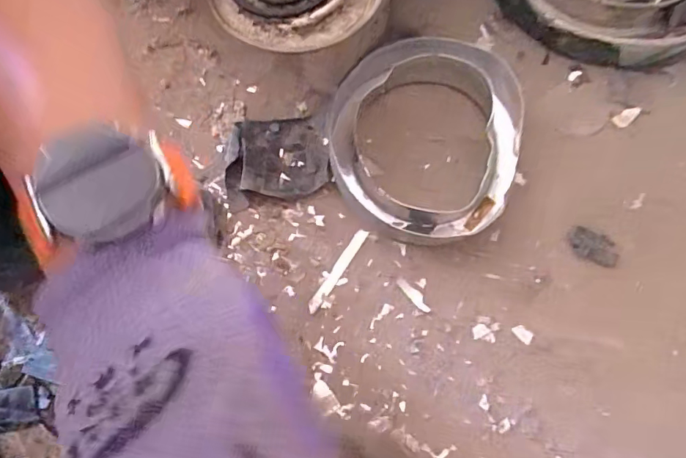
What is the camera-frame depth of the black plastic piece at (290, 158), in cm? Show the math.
Edge pixels: (239, 156), (329, 156)
True size parallel to the image plane: about 9.4 cm
Apparent size = 329 - 239 = 90 px
Focal length: about 480 px
Distance from the camera = focal length * true size / apparent size = 480 * 9.4 / 90 = 50.1 cm
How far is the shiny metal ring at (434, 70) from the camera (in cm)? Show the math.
Edge pixels: (425, 37), (425, 245)
True size parallel to the image plane: about 21.3 cm
Apparent size = 245 - 37 = 208 px
Distance from the camera = focal length * true size / apparent size = 480 * 21.3 / 208 = 49.2 cm
